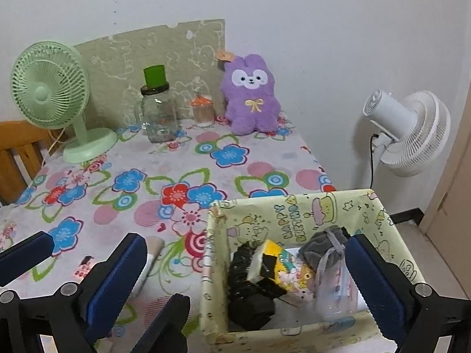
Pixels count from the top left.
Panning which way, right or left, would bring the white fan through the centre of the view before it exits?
Right
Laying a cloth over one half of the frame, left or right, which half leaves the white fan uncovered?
Left
